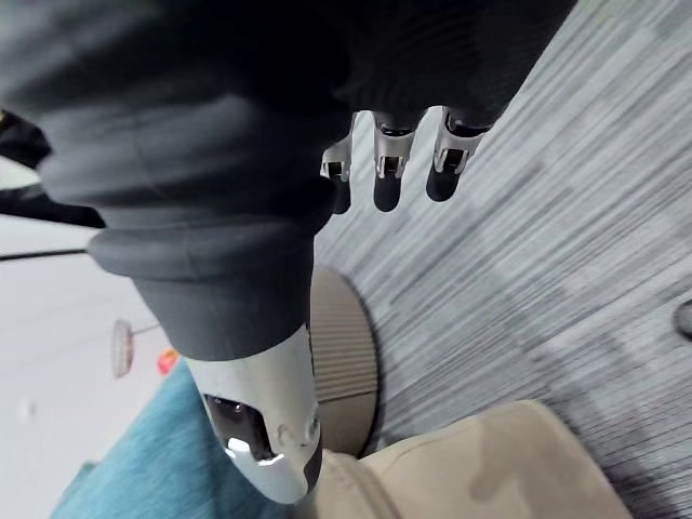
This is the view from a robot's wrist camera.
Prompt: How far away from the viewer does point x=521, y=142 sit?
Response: 63.1 centimeters

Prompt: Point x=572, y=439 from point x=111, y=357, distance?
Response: 127.7 centimeters

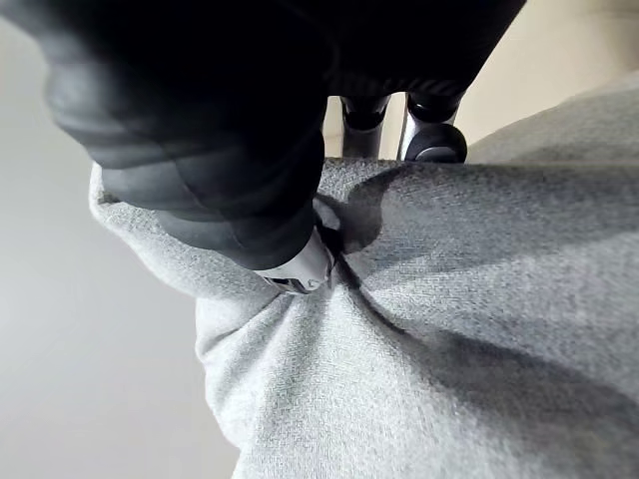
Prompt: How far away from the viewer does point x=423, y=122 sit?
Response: 11.9 centimeters

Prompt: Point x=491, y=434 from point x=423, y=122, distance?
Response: 10.8 centimeters

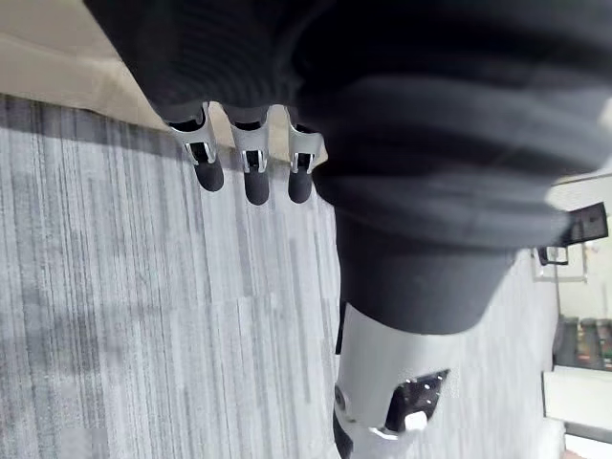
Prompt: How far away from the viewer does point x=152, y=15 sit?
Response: 5.2 centimeters

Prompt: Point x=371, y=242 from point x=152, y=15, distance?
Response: 6.6 centimeters

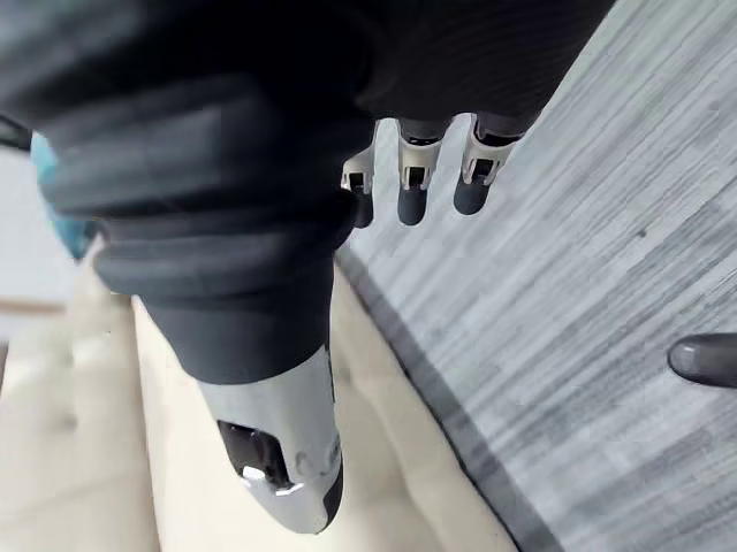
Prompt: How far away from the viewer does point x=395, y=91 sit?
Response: 6.6 centimeters

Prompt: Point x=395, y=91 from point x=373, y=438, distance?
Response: 60.1 centimeters

